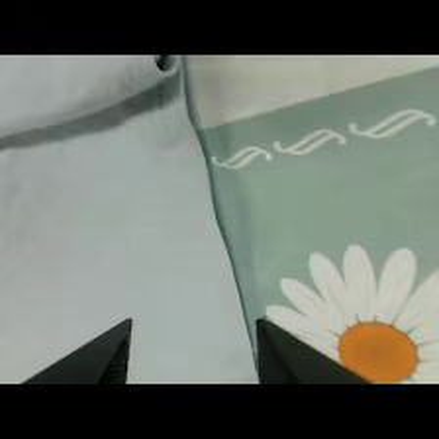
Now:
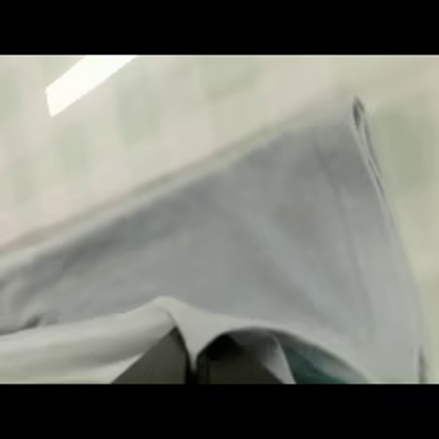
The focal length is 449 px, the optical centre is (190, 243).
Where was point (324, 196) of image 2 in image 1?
out of view
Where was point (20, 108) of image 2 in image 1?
out of view
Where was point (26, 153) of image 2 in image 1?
out of view
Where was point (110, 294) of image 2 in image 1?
out of view
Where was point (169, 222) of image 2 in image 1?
out of view
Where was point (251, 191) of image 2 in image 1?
out of view
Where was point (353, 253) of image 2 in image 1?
out of view
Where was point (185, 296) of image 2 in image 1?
out of view
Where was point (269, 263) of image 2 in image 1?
out of view
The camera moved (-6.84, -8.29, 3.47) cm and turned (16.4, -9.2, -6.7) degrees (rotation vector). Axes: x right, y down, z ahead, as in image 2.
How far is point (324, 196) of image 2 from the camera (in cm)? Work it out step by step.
In image 1: out of view, so can't triangulate
Depth ≈ 23.8 cm
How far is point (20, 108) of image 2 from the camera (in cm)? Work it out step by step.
In image 1: out of view, so can't triangulate
Depth ≈ 40.6 cm
